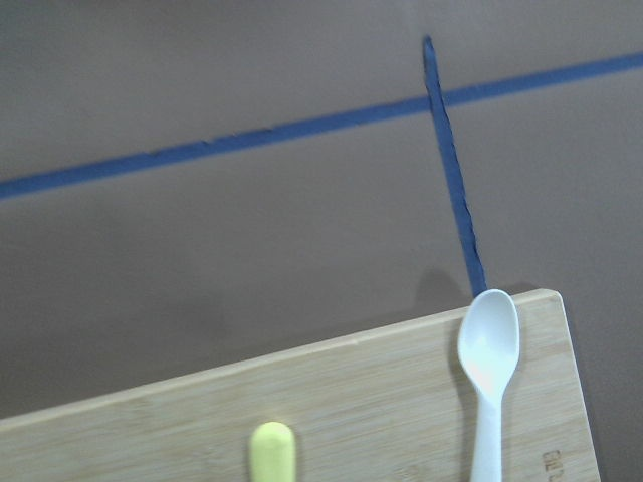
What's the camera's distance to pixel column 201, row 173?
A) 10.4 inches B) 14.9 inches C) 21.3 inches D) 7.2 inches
A

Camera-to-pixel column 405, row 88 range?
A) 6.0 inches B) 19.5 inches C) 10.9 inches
C

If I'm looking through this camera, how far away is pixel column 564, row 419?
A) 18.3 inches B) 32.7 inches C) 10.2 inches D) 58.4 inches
C

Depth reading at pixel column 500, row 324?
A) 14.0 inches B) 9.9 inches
B

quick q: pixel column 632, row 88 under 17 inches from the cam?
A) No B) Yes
B

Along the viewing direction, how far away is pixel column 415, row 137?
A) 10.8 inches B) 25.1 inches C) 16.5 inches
A

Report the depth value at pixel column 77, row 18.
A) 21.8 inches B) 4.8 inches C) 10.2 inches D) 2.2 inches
C

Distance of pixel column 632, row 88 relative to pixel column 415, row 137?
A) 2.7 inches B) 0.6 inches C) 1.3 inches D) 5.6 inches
D

